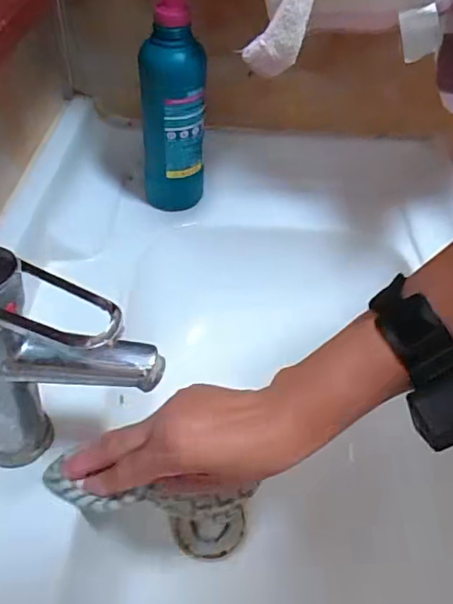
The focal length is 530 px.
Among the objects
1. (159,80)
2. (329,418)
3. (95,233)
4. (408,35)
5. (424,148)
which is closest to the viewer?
(329,418)

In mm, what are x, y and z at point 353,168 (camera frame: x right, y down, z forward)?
(154, -162, 632)

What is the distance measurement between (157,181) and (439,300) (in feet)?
1.09

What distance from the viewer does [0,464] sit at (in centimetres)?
40.1

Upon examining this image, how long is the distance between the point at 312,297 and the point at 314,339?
45mm

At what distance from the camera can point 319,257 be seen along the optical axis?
59.2cm

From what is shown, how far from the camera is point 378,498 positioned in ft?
1.93

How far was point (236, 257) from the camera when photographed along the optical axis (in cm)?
59.1

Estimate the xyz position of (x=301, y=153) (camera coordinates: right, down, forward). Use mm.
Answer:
(93, -184, 639)

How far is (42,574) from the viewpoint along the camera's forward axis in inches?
15.76

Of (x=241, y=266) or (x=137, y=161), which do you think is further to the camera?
(x=137, y=161)

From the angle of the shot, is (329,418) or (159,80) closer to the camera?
(329,418)

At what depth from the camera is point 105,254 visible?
0.55 meters

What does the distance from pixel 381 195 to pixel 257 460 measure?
0.38m

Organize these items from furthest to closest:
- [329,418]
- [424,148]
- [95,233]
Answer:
[424,148]
[95,233]
[329,418]

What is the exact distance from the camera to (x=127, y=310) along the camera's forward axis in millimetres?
559

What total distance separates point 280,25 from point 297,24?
0.01m

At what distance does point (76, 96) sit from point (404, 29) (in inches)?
15.22

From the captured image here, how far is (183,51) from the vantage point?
0.48 m

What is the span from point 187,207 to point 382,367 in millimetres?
333

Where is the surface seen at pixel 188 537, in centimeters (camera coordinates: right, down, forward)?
(-3.3, 20.4, 49.9)

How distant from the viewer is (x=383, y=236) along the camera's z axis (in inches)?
23.51
